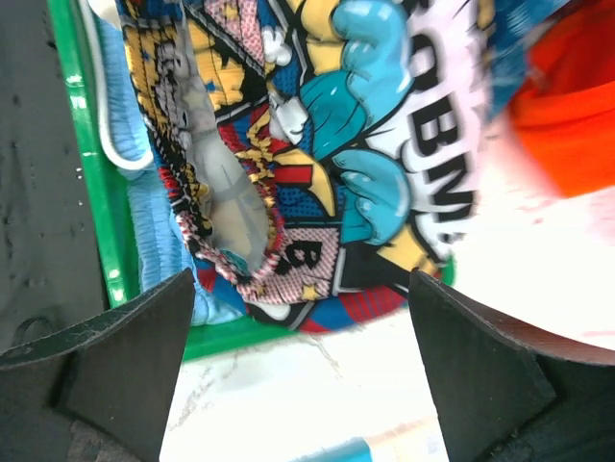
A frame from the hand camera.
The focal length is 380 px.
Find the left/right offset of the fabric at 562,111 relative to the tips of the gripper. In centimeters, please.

right by 19.1

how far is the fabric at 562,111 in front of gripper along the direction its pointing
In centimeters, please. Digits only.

16.1

